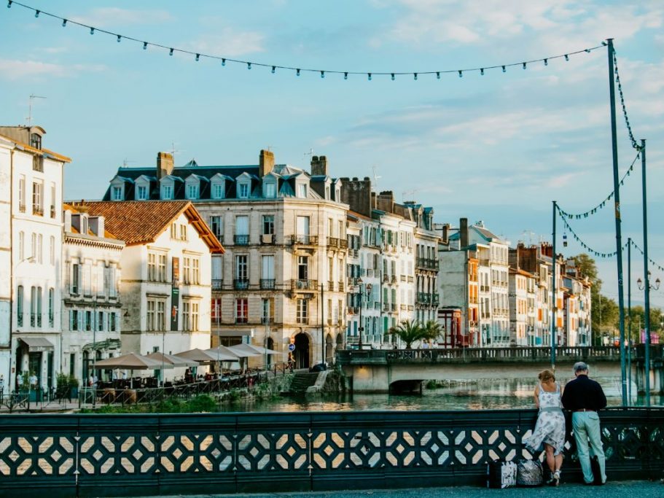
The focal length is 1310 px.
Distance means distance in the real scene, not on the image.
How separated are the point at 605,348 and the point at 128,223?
27545 mm

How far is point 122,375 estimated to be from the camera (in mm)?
68428

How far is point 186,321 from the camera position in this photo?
7773 centimetres

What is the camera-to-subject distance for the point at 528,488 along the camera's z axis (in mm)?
20298

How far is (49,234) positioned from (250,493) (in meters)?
44.2

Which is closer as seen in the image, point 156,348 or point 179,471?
point 179,471

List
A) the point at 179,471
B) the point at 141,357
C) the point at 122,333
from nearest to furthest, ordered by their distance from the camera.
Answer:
the point at 179,471 < the point at 141,357 < the point at 122,333

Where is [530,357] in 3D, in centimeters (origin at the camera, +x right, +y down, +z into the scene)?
(1128, 618, 7438)

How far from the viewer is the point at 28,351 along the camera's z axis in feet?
195

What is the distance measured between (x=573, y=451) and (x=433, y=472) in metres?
2.42

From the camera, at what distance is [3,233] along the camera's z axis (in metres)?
57.8

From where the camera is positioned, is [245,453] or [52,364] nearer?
[245,453]

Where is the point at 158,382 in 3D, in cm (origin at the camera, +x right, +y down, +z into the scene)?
(-837, 644, 6317)

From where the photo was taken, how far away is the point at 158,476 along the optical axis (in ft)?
63.2

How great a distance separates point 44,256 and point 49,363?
5075 mm

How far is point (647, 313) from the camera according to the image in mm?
49850

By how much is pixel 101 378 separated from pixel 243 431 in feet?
165

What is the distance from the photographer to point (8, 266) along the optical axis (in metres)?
58.2

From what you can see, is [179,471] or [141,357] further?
[141,357]

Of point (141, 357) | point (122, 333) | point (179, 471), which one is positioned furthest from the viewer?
point (122, 333)

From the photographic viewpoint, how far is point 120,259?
7055 centimetres

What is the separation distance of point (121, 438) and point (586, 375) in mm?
7446

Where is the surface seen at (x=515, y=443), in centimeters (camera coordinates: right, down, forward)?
(290, 308, 2066)
